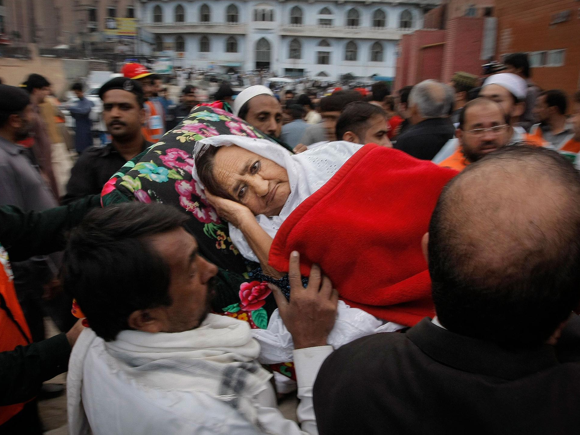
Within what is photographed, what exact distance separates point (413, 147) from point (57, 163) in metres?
8.82

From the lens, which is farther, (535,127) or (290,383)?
(535,127)

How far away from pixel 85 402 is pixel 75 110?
7099 mm

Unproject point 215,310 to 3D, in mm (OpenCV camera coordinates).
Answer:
(-268, 335, 1581)

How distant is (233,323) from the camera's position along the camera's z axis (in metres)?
1.33

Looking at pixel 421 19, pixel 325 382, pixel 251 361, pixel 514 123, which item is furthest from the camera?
pixel 421 19

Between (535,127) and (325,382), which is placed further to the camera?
(535,127)

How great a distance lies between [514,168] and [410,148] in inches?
122

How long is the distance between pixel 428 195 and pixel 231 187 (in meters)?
0.78

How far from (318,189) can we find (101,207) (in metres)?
0.69

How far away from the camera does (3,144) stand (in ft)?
9.70

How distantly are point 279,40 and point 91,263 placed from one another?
4830cm

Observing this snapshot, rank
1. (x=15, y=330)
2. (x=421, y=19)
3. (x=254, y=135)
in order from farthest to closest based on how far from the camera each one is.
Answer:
(x=421, y=19) > (x=254, y=135) > (x=15, y=330)

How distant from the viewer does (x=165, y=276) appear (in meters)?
1.23

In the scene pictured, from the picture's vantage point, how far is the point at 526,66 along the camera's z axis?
5.09m

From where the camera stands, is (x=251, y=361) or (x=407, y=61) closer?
(x=251, y=361)

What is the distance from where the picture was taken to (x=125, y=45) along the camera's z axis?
4345 cm

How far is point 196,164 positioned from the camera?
183 cm

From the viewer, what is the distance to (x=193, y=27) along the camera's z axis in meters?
45.9

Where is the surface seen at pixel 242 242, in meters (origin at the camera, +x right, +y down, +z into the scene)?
(-0.18, 0.10, 1.69)

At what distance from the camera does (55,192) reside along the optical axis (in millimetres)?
4236

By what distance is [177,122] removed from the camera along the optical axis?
715cm

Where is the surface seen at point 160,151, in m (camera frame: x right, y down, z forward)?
(-0.56, -0.29, 1.88)
